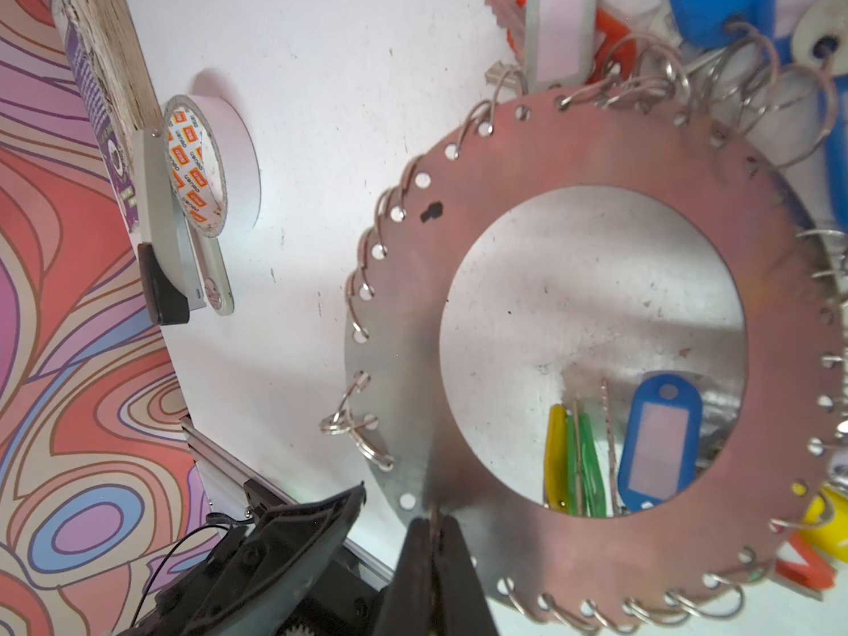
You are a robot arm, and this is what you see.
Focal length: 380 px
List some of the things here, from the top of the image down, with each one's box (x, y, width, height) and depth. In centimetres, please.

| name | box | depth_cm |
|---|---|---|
| metal key ring | [701, 21, 80, 115] | 10.2 |
| metal key ring | [697, 36, 71, 69] | 10.6 |
| metal key ring | [757, 63, 82, 108] | 9.8 |
| white tape roll | [165, 95, 96, 143] | 29.9 |
| yellow plastic tool | [544, 405, 26, 108] | 14.4 |

